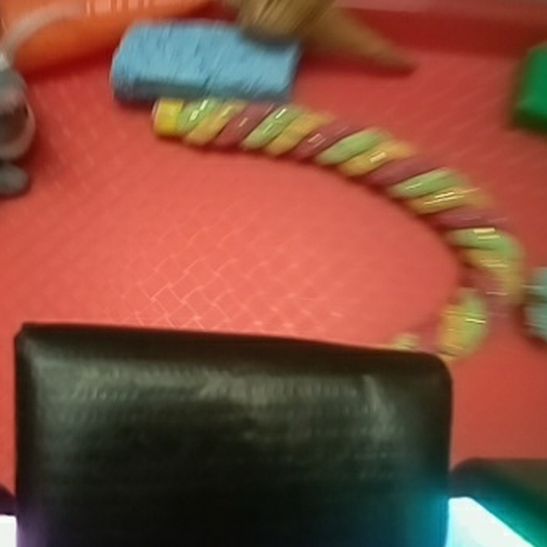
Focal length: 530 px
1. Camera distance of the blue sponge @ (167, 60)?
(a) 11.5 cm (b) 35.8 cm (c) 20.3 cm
(c)
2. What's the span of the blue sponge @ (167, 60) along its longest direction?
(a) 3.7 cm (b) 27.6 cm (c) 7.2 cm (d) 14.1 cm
(c)
